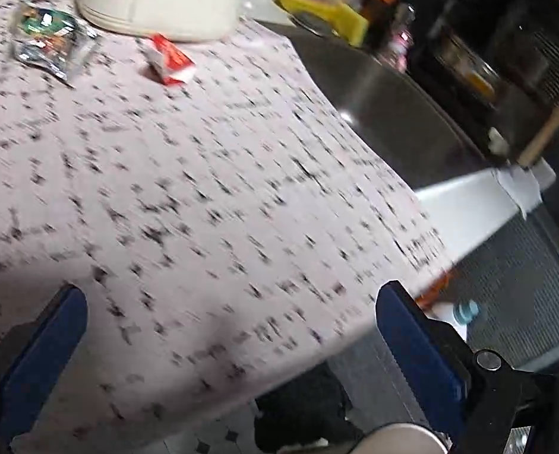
<question>Which is nearer in depth, the point at x=430, y=44 or the counter at x=122, y=183?</question>
<answer>the counter at x=122, y=183</answer>
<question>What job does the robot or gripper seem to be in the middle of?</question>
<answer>Possibly clearing up wrappers</answer>
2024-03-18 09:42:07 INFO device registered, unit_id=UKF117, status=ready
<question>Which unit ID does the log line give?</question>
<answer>The unit ID in the log line is UKF117.</answer>
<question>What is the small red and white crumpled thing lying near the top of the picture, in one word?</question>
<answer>Wrapper</answer>
<question>Is the point at x=442, y=287 less than 400 mm out from the lens?</question>
<answer>no</answer>
<question>Between the point at x=190, y=234 and the point at x=376, y=140, what's closest to the camera?</question>
<answer>the point at x=190, y=234</answer>
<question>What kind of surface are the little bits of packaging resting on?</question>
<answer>They are on a white surface with a small, dark floral-looking pattern.</answer>
<question>Say whether the point at x=100, y=151 is located less than 140 mm from the camera that shot this.</question>
<answer>no</answer>
